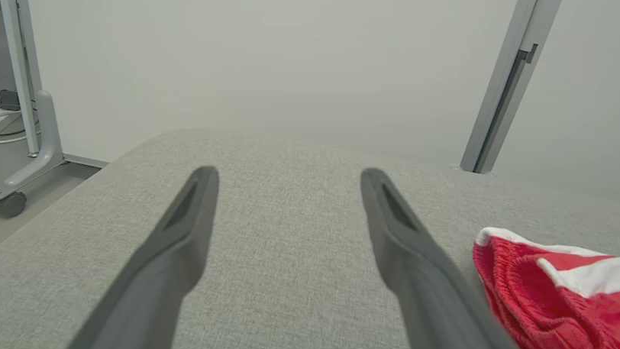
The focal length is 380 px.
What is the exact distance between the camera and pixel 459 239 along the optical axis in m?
0.35

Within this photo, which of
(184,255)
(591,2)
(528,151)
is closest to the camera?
(184,255)

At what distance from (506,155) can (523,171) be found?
0.167 ft

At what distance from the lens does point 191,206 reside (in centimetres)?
8.7

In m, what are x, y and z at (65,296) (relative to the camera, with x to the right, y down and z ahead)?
(-0.167, 0.084, 0.257)

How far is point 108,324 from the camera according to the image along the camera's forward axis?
62 millimetres

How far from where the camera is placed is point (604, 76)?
0.67 m

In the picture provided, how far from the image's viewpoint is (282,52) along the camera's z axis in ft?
2.50

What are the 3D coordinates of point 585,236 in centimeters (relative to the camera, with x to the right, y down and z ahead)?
(27.4, 6.1, 37.9)

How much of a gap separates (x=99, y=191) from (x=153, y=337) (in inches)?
14.29

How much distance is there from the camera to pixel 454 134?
0.77 metres

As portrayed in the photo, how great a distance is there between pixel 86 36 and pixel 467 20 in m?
0.83

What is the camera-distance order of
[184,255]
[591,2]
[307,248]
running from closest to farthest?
[184,255] < [307,248] < [591,2]

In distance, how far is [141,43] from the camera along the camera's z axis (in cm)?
82.6

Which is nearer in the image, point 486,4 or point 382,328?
point 382,328

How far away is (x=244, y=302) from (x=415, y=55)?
60.1 cm

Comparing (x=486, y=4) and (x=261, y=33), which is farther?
(x=261, y=33)

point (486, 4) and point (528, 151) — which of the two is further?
point (528, 151)

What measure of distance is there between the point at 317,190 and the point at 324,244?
90mm

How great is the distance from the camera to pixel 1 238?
85.4 cm

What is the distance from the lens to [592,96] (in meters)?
0.69

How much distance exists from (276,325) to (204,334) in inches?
1.79

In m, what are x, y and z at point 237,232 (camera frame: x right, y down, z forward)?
(-0.061, 0.049, 0.326)
